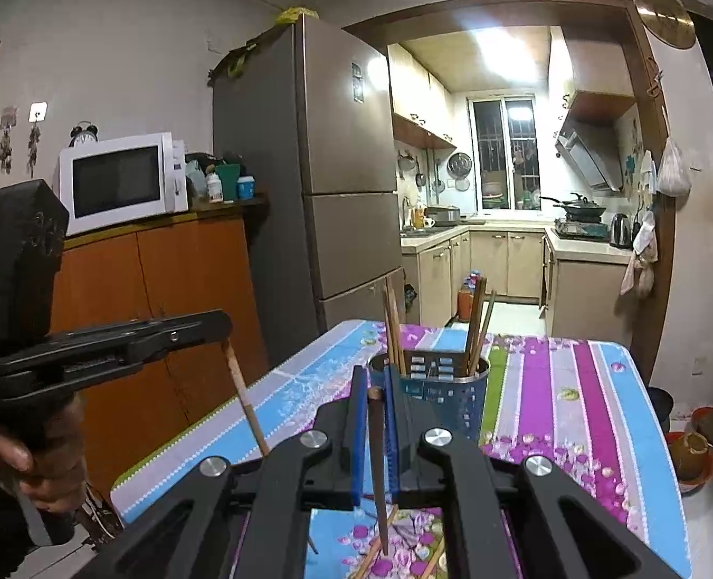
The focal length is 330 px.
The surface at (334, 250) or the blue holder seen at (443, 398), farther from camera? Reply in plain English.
The surface at (334, 250) is further.
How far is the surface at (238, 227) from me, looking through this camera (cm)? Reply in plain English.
Approximately 107.3 centimeters.
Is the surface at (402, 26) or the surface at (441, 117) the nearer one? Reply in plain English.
Looks like the surface at (402, 26).
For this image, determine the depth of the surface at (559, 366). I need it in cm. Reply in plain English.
Looks like 56.4 centimeters.
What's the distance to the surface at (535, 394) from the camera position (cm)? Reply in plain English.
About 49.6 centimeters.
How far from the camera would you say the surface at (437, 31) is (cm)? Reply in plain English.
Roughly 137.3 centimeters from the viewpoint.
